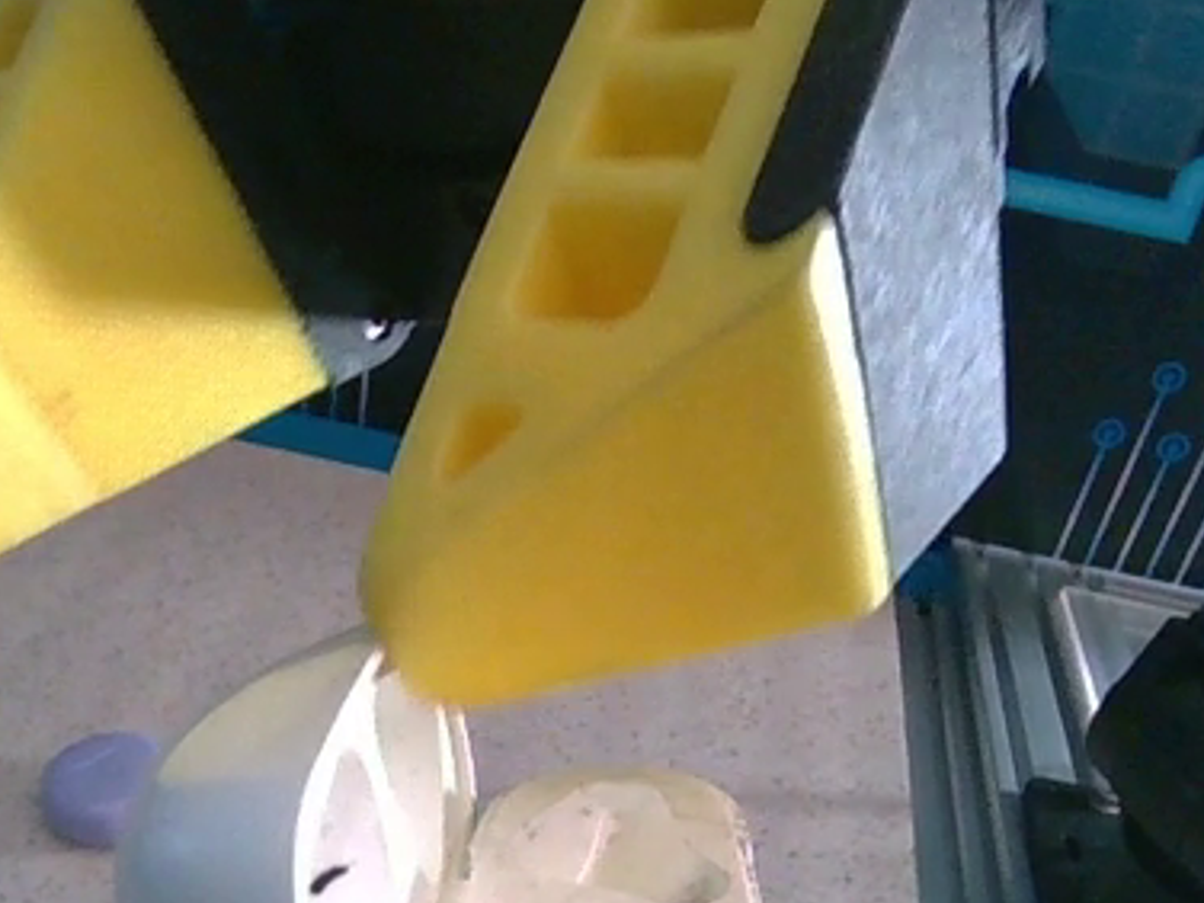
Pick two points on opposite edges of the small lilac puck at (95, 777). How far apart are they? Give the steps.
Physical size ≈ 4.5 cm
Opposite edges: (64, 841), (118, 732)
Size in pixels = √((118 − 64)² + (841 − 732)²) = 122 px
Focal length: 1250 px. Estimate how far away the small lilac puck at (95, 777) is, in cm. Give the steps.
Distance = focal length × physical size / size in pixels = 1250 × 4.5 / 122 = 46.1 cm
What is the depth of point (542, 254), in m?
0.087
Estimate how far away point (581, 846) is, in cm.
8.6
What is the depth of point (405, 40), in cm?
14.4
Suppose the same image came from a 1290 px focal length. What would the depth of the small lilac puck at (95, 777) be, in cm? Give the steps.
Distance = focal length × physical size / size in pixels = 1290 × 4.5 / 122 = 47.6 cm
